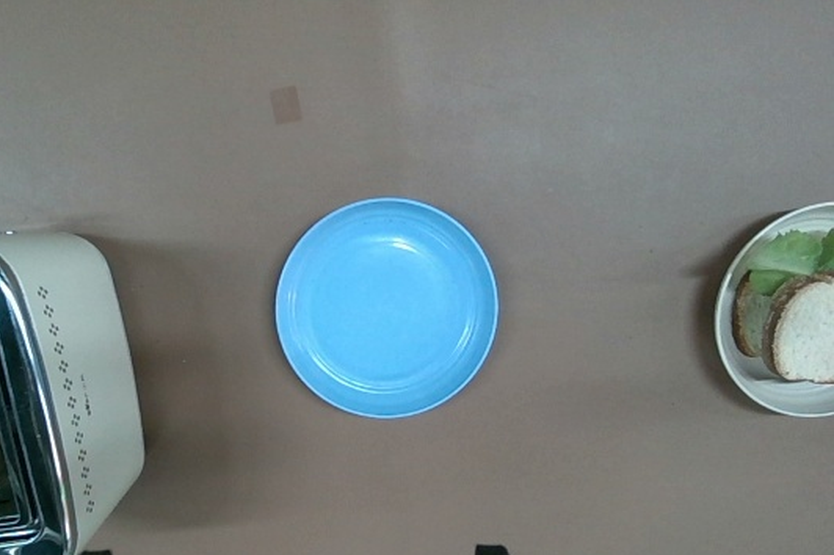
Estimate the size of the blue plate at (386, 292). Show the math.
Real size ≈ 19.7 cm
Edge pixels: (287, 358), (485, 259)
Size in pixels = sqrt((485 - 287)^2 + (358 - 259)^2) = 221 px
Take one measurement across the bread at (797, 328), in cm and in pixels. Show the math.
Real size ≈ 8.8 cm
Edge pixels: (797, 278), (797, 380)
Size in pixels = 380 - 278 = 102 px
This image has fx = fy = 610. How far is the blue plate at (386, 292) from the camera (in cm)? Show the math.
Distance = focal length * real size / size in pixels = 610 * 19.7 / 221 = 54.4 cm
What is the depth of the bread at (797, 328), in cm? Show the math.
Distance = focal length * real size / size in pixels = 610 * 8.8 / 102 = 52.6 cm
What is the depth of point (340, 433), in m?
0.585
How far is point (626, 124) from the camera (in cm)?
53.8
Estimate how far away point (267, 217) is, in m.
0.548
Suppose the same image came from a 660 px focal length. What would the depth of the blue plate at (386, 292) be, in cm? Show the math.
Distance = focal length * real size / size in pixels = 660 * 19.7 / 221 = 58.8 cm
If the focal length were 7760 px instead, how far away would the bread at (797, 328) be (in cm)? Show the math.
Distance = focal length * real size / size in pixels = 7760 * 8.8 / 102 = 669.5 cm
